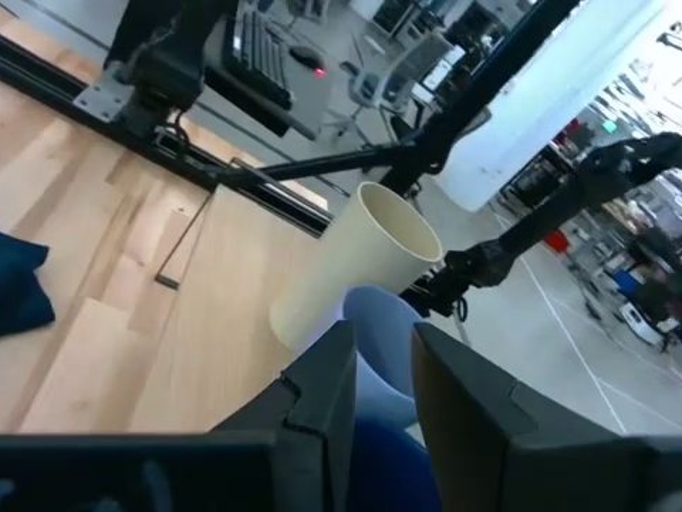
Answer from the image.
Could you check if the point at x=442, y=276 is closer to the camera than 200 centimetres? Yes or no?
Yes

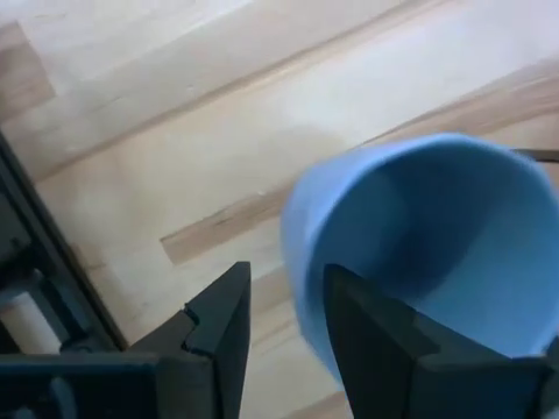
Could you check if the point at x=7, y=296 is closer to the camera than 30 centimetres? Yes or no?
Yes

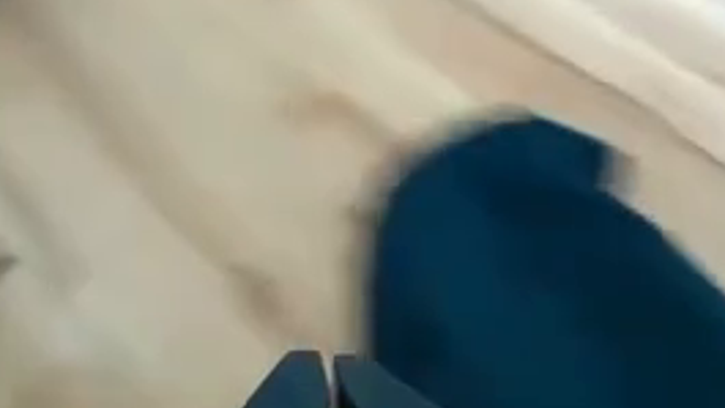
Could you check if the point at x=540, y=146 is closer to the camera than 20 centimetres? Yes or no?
No

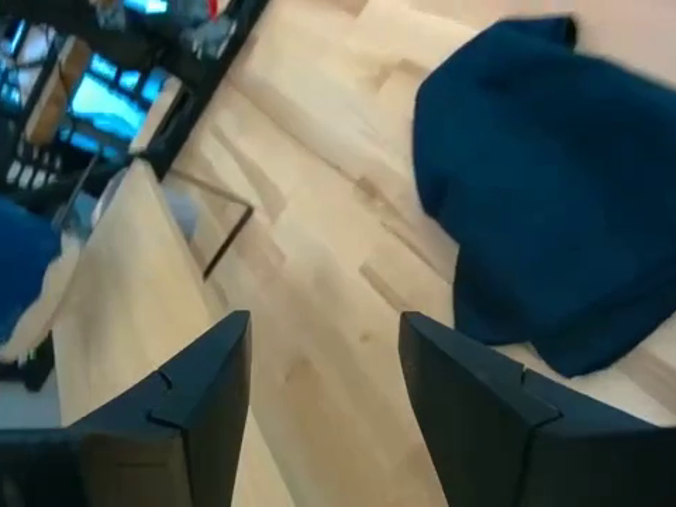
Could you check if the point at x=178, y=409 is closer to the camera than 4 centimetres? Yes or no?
No

